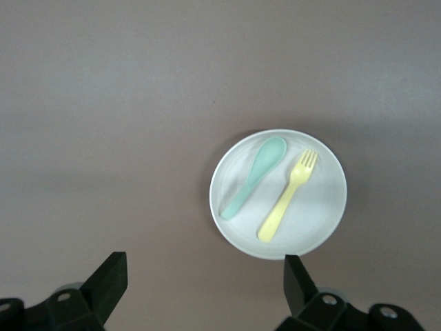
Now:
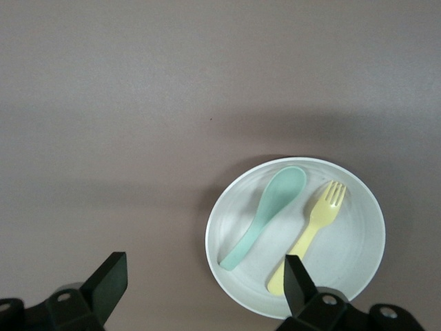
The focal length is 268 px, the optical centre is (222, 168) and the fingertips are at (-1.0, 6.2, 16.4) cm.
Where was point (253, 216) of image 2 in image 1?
[246, 177]
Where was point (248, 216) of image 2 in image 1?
[242, 177]
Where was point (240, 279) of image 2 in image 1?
[236, 228]
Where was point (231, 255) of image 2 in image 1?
[229, 208]
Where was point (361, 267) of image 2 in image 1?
[330, 217]
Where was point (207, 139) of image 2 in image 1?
[210, 117]
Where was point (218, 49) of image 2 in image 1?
[219, 48]
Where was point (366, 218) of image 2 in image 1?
[333, 179]
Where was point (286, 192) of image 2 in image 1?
[271, 158]
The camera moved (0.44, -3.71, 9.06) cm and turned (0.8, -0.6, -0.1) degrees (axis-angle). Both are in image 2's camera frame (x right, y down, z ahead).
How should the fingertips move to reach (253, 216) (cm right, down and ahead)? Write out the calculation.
Same point in image 1: (246, 177)
Lens distortion: small
Corrected for the turn = (246, 177) rotated by (-0.8, 0.6, 0.1) degrees = (249, 181)
Parallax in y = 181 - 216 = -35 px
Pixels from centre = 181 - 168 = 13 px
Depth = (focal length × move down - pixels from centre × move ahead) / parallax = (268 × (-3.71) - 13 × 9.06) / (-35) = (-994.28 - 117.78) / (-35) = -1112.06 / (-35) = 31.8 cm
Right of the camera = (x - centre x) × depth / focal length = (253 - 222) × 31.8 / 268 = 3.7 cm
Down from the camera = (y - centre y) × depth / focal length = (216 - 168) × 31.8 / 268 = 5.7 cm
Offset = (right, down, depth) - fingertips = (3.7, 5.7, 31.8) - (-1.0, 6.2, 16.4) = (4.7, -0.5, 15.4) cm
Is that point where the fingertips would close? no
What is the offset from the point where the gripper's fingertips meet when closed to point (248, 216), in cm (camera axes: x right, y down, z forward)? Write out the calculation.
Same point in image 1: (242, 177)
Lens distortion: small
Corrected for the turn = (242, 177) rotated by (-0.8, 0.6, 0.1) degrees = (245, 181)
Parallax in y = 181 - 216 = -35 px
Pixels from centre = 181 - 168 = 13 px
Depth = (focal length × move down - pixels from centre × move ahead) / parallax = (268 × (-3.71) - 13 × 9.06) / (-35) = (-994.28 - 117.78) / (-35) = -1112.06 / (-35) = 31.8 cm
Right of the camera = (x - centre x) × depth / focal length = (248 - 222) × 31.8 / 268 = 3.1 cm
Down from the camera = (y - centre y) × depth / focal length = (216 - 168) × 31.8 / 268 = 5.7 cm
Offset = (right, down, depth) - fingertips = (3.1, 5.7, 31.8) - (-1.0, 6.2, 16.4) = (4.1, -0.5, 15.4) cm
Is that point where the fingertips would close? no
